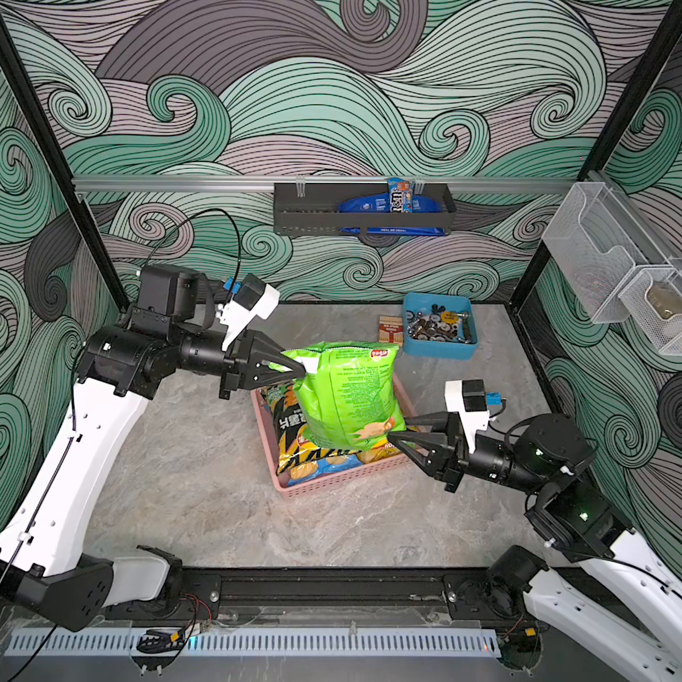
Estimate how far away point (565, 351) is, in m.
1.05
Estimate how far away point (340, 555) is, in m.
0.80
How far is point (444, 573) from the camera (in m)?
0.78
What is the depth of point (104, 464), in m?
0.42
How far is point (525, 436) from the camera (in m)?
0.49
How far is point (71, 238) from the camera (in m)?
1.01
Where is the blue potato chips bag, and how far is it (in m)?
(328, 467), 0.866 m
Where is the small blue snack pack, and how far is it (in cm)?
(400, 191), 92.6 cm
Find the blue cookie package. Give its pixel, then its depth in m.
(371, 203), 0.947 m
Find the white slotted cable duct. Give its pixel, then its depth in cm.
(481, 643), 70.3 cm
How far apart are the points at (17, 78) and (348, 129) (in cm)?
65.5
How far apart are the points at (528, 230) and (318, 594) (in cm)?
100.4
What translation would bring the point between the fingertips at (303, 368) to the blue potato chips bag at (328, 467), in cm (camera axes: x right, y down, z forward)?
5.4, 23.3, 32.7
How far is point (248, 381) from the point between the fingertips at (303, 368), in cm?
7.3
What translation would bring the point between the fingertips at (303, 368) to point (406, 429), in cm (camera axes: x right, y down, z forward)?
14.3, 8.8, 3.8
